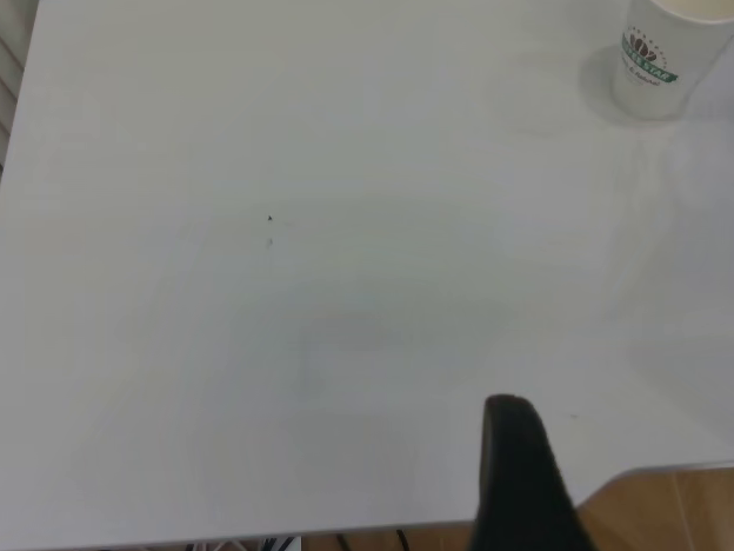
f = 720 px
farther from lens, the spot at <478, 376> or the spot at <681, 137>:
spot at <681, 137>
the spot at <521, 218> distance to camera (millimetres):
552
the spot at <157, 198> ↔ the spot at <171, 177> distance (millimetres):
22
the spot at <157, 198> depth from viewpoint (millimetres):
576
